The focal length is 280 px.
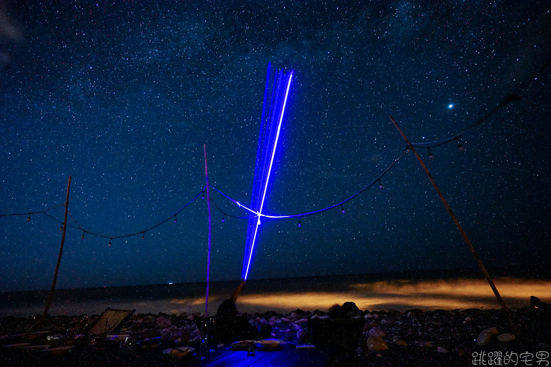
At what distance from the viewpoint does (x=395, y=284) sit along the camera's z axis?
49.2m

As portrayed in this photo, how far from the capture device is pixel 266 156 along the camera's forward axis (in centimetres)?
1267

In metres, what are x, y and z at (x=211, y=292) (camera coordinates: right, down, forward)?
(-12.12, 20.63, 52.81)

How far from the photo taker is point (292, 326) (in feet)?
37.8

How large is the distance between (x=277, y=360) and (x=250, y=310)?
78.4ft

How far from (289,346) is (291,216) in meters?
7.50

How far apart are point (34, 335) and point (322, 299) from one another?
32.9m

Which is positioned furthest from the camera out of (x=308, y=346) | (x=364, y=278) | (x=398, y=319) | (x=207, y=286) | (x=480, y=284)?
(x=364, y=278)

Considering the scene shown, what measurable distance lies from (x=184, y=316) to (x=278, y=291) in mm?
37948

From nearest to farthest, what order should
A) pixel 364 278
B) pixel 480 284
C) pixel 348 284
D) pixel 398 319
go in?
pixel 398 319 → pixel 480 284 → pixel 348 284 → pixel 364 278

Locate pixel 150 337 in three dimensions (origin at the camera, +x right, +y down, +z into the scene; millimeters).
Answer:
(-4538, 5608, 10164)

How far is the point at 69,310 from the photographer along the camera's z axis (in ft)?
104

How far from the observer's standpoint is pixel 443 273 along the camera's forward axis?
69.2 metres

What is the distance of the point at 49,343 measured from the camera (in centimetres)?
532

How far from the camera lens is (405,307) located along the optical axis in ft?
75.4

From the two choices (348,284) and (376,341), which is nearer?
(376,341)

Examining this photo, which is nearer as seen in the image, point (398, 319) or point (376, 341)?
point (376, 341)

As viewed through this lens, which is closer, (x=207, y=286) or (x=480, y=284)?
(x=207, y=286)

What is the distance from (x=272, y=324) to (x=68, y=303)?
43851mm

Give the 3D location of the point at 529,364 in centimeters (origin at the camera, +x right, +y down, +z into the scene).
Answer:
(589, 421, 647)

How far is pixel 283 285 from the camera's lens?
64.4m

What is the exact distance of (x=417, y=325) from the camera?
1069cm

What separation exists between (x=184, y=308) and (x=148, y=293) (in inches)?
1341
